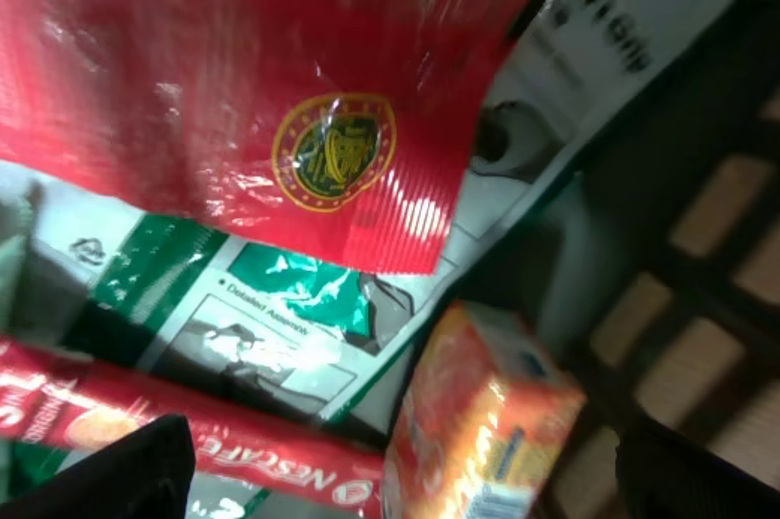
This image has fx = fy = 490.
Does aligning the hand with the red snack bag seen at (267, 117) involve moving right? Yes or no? No.
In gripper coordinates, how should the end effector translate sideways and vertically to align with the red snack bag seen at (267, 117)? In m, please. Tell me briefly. It's 0.025 m left and 0.057 m up.
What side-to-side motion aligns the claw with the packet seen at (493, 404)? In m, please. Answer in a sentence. Seen from the wrist camera, the packet seen at (493, 404) is offset from the fingertips by 0.020 m right.
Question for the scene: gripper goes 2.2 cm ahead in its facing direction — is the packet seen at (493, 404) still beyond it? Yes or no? No.
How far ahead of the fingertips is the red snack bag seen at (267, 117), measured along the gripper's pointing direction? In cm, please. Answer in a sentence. The fingertips would draw level with the red snack bag seen at (267, 117) after a forward move of 2.8 cm.
